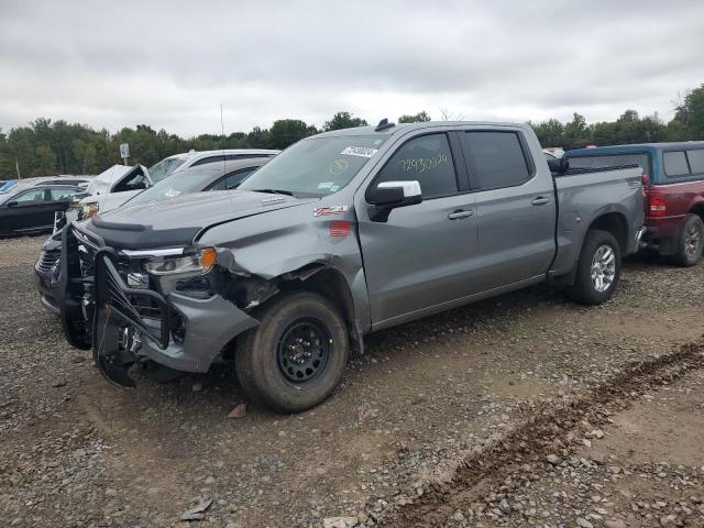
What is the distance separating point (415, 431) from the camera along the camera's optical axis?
3.55m

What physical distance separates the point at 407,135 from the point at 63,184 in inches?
556

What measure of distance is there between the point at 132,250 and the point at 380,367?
2136mm

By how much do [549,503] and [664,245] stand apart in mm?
6153

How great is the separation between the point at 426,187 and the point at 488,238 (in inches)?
29.7

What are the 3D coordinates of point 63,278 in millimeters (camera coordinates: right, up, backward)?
(-1943, -100, -3848)

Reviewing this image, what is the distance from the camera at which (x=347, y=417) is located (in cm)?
378

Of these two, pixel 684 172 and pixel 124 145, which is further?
pixel 124 145

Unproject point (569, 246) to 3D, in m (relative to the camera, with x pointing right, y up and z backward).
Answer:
(2.11, 0.17, -5.56)

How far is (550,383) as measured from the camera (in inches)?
165

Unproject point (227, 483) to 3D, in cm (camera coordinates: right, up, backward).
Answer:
(-68, -119, -311)

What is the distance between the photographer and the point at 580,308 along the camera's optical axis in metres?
6.02

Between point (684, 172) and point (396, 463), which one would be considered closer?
point (396, 463)

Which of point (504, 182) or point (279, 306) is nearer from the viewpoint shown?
point (279, 306)

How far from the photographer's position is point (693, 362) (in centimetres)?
453

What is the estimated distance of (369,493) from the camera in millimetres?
2977

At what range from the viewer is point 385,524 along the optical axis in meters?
2.74

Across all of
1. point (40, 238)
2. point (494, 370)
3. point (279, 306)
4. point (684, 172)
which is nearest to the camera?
point (279, 306)

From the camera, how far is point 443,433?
139 inches

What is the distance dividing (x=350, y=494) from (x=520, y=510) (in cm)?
85

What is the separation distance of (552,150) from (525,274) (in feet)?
59.8

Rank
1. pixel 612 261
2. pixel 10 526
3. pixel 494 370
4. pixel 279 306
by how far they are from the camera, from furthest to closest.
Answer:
pixel 612 261 > pixel 494 370 > pixel 279 306 > pixel 10 526

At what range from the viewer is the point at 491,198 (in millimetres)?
4852
